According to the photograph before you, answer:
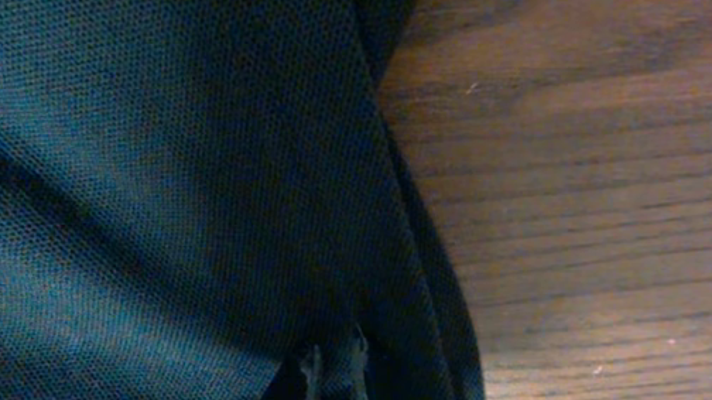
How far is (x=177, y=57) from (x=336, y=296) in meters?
0.053

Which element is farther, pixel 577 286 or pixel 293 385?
pixel 577 286

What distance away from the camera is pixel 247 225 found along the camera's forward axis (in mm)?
88

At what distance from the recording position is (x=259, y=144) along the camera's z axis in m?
0.083

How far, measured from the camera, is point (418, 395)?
0.306 ft

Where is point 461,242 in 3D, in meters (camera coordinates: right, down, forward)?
(0.020, 0.008, 0.089)

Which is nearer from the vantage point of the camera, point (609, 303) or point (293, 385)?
point (293, 385)

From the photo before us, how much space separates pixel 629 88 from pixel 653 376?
0.062 meters

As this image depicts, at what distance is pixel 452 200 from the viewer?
86 mm

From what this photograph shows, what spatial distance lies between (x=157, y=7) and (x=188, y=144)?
0.023 meters

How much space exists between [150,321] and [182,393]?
0.019m

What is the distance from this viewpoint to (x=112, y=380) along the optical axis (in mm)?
96

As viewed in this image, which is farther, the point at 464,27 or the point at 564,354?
the point at 564,354

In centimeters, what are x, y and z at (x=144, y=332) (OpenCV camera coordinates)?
(-4.3, 2.7, 9.1)

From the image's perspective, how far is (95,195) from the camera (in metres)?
0.085

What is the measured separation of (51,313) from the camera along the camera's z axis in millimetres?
91

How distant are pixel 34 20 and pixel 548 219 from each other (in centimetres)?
9.7

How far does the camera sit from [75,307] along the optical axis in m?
0.090

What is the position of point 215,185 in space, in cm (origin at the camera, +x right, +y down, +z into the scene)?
(-2.6, -0.3, 8.5)

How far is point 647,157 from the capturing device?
0.277 feet
